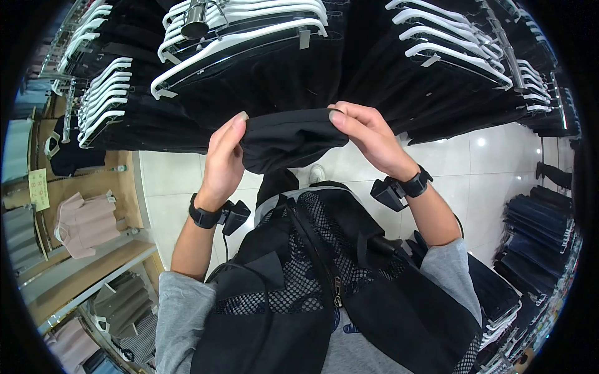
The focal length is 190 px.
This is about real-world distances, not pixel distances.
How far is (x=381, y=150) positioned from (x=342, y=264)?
0.161m

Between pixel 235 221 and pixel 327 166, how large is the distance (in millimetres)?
1089

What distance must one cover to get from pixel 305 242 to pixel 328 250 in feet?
0.138

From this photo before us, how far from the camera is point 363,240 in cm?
27.6

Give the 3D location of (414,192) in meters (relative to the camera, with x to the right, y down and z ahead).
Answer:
(0.189, 0.004, 0.260)

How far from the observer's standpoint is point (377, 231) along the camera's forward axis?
12.93 inches

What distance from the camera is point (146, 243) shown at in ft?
5.200

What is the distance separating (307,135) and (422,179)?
185 millimetres

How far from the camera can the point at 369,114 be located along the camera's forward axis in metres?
0.224

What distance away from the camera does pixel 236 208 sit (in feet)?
0.975

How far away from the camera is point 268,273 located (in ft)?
0.820

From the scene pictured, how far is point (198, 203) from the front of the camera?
26.1cm

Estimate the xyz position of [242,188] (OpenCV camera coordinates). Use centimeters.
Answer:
(-38.2, -1.2, 136.7)

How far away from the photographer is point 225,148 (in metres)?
0.208

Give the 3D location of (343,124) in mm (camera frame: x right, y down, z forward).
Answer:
(56, -75, 205)

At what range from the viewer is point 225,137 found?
20.7cm

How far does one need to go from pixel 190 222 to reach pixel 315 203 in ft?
0.746
